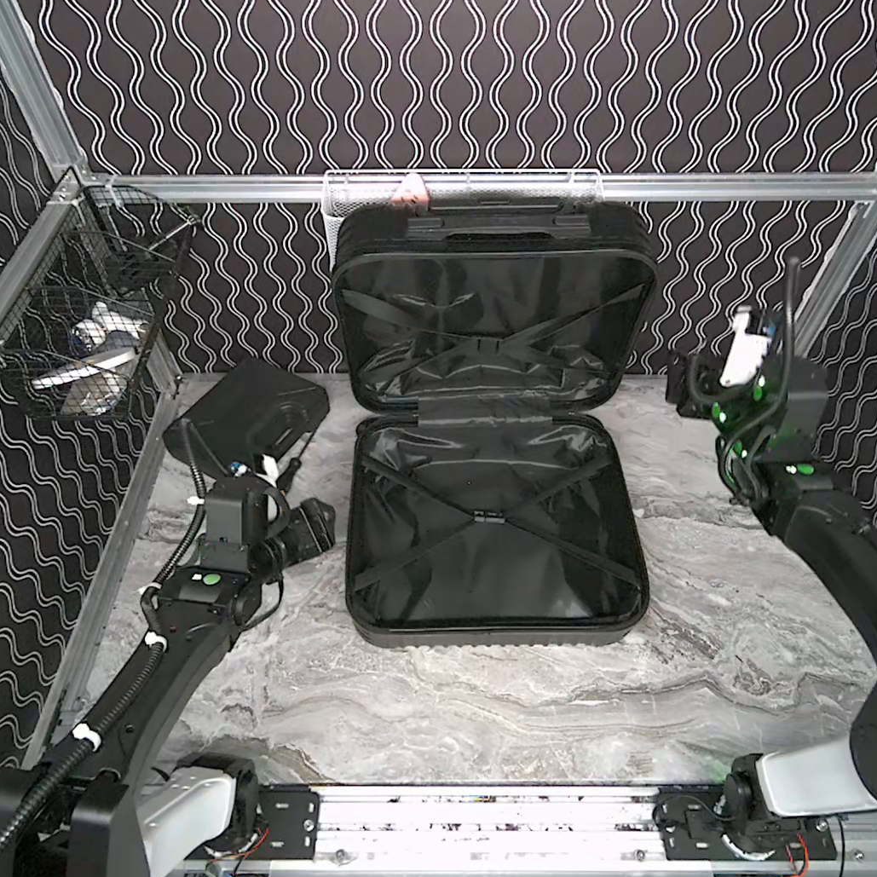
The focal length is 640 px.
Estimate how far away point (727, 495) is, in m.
1.058
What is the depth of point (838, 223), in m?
1.013
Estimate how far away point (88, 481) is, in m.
0.999
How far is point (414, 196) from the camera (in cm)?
89.3
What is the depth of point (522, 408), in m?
1.059
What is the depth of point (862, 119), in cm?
89.1
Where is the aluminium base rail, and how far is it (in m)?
(570, 827), 0.769 m
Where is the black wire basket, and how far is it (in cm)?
(71, 331), 85.5 cm
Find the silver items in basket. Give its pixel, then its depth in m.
(95, 376), 0.749 m
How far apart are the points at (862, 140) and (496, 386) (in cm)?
63.2
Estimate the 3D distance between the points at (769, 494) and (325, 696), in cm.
60.2
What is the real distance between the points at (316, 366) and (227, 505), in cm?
65.7
